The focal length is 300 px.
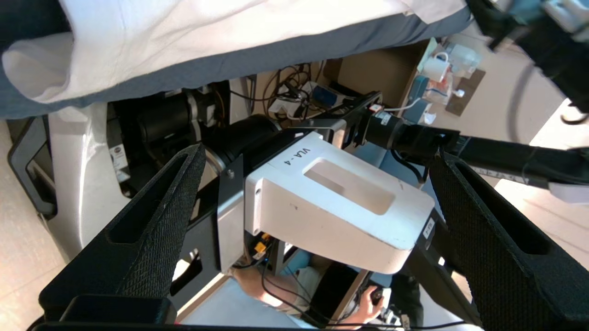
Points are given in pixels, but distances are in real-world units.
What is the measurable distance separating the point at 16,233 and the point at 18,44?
893 millimetres

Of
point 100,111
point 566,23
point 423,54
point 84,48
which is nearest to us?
point 84,48

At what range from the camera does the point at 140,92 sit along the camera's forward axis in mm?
249

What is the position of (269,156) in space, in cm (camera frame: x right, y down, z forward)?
(-4.1, -1.8, 49.8)

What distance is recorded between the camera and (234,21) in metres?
0.22

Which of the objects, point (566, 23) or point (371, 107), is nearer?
point (566, 23)

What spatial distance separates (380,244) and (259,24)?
297 mm

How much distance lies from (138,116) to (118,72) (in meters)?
0.58

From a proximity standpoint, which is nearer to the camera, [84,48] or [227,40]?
[84,48]

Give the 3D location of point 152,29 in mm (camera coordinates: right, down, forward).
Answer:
(-66, -64, 140)

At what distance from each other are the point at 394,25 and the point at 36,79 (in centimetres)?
57.7

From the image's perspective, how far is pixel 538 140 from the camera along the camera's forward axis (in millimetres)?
1428

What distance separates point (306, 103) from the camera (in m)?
1.59

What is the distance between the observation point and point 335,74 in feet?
5.37

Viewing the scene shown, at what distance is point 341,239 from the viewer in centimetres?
42.8

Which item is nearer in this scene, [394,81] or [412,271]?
[412,271]

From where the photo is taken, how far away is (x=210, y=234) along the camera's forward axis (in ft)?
1.33

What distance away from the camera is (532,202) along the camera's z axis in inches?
61.07

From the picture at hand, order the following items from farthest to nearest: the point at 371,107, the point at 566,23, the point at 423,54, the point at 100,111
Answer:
the point at 423,54 > the point at 371,107 > the point at 100,111 > the point at 566,23

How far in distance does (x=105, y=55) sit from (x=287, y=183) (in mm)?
342

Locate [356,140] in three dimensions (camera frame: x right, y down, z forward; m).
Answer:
(0.155, -0.067, 0.753)

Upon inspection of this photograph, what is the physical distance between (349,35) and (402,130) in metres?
0.33

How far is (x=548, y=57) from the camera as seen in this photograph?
14.21 inches
